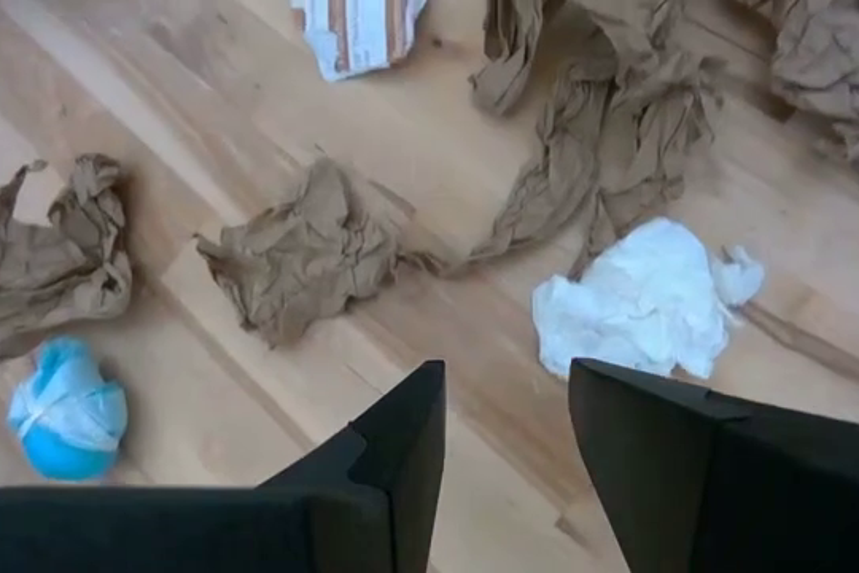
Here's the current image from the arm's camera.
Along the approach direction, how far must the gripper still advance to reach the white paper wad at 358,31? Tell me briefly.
The axial distance from the jaws to the white paper wad at 358,31 is 17.1 centimetres.
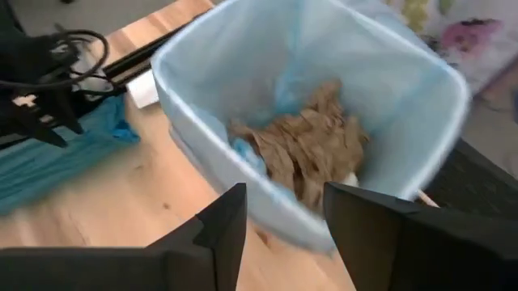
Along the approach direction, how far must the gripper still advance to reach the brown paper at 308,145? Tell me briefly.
The axial distance from the jaws to the brown paper at 308,145 is 19.0 centimetres.
